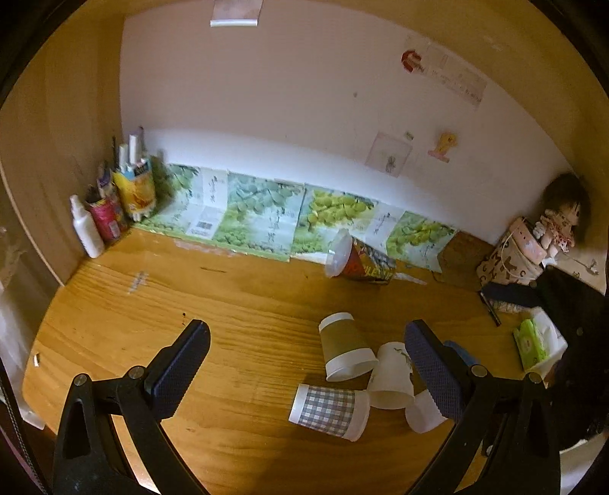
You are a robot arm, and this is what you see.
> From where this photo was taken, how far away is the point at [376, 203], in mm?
441 mm.
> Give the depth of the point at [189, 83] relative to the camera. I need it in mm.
283 mm.
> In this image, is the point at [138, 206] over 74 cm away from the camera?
Nope.
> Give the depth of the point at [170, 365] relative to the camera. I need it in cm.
7.0 cm.
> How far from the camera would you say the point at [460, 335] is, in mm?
384 mm.
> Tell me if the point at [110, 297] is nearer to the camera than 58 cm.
Yep.
